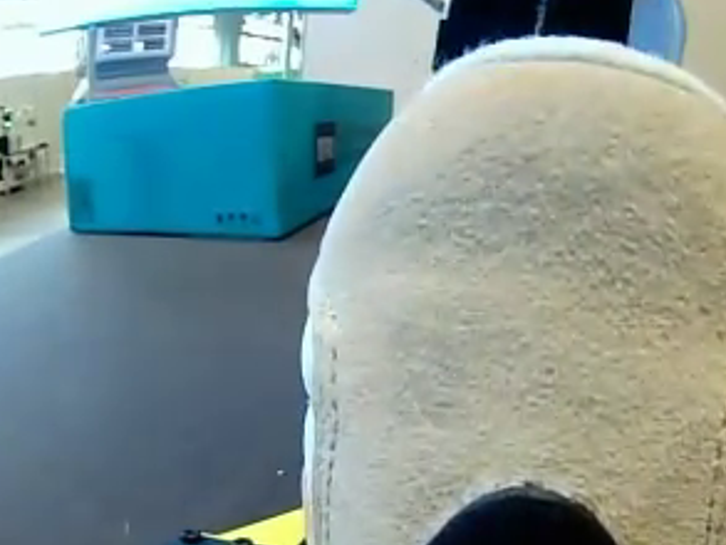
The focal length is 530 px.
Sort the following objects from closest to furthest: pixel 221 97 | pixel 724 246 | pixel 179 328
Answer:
pixel 724 246 < pixel 179 328 < pixel 221 97

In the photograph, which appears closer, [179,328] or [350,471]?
[350,471]

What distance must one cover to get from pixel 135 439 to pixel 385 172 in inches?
6.78

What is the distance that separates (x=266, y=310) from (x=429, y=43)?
7.853ft

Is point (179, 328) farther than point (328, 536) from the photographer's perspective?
Yes

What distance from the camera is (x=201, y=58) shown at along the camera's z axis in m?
3.00

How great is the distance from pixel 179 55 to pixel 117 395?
333.4 cm

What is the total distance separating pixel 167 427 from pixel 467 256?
0.17 metres

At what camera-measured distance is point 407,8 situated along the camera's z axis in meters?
2.40

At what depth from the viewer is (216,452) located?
0.19m

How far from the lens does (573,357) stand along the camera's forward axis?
6.4 centimetres

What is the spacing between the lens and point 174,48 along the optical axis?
118.74 inches

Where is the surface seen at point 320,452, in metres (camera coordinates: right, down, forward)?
(-0.008, 0.027, 0.078)

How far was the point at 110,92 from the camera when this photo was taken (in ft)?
9.21

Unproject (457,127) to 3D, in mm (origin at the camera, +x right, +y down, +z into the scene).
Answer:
(12, -20, 71)

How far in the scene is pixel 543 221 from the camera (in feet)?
0.22

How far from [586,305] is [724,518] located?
0.04m

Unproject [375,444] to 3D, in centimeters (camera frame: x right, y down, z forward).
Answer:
(0.1, 2.4, 7.2)

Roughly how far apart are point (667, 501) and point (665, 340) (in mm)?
23

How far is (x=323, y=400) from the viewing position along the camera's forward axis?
7.8 cm

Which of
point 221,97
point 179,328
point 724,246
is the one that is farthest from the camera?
point 221,97

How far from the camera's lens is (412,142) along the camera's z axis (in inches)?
2.94
